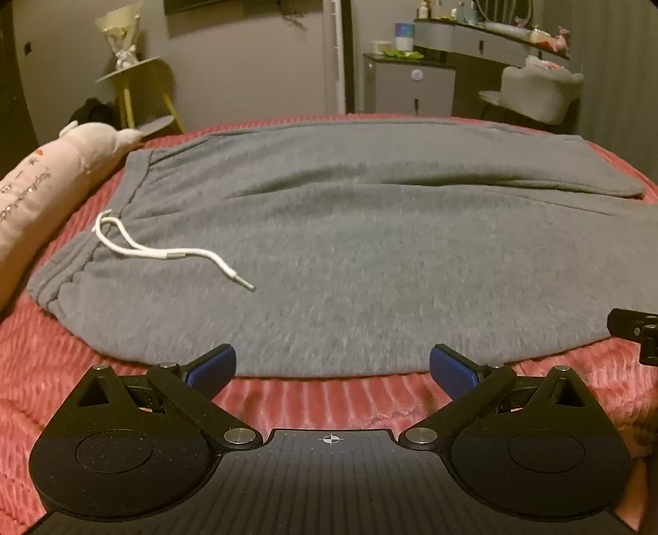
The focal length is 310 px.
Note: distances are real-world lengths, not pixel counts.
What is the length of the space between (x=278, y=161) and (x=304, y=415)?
1.015ft

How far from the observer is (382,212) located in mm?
284

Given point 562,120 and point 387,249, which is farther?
point 562,120

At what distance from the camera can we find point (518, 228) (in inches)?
10.60

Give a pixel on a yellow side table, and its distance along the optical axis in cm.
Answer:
(136, 78), 143.9 cm

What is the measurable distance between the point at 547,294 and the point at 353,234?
0.177 m

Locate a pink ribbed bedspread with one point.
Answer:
[321, 399]

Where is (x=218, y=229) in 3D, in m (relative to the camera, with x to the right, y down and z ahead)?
(-0.109, -0.043, 0.281)

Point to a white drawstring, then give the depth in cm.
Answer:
(165, 251), 25.7 cm

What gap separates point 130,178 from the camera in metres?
0.364

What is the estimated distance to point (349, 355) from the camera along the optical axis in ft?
0.616

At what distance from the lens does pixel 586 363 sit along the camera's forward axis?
0.171 metres

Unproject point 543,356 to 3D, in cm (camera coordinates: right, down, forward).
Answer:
(15.3, 5.9, 18.0)

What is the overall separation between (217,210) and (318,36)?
1.820m

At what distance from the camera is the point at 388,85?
130.0 centimetres

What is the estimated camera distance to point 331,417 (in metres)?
0.161

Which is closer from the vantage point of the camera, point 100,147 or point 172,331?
point 172,331

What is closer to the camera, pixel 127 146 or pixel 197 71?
pixel 127 146

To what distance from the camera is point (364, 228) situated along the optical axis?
0.272 meters

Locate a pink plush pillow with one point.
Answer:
(45, 194)

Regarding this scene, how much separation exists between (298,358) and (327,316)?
37 mm
